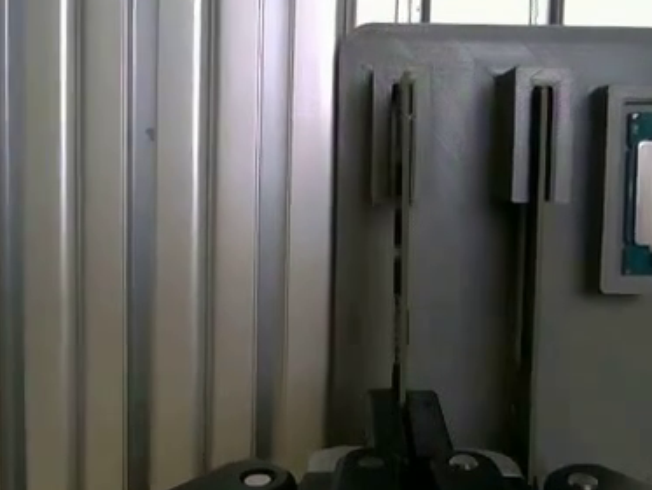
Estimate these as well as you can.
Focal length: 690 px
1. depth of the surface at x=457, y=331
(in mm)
202 millimetres
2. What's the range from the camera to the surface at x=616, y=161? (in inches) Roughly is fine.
7 inches
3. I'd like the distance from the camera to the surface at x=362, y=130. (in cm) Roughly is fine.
20 centimetres
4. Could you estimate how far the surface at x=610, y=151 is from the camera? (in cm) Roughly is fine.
18 centimetres
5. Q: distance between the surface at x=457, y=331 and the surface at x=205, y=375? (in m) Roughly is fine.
0.08 metres
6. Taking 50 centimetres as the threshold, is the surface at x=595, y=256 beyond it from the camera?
no
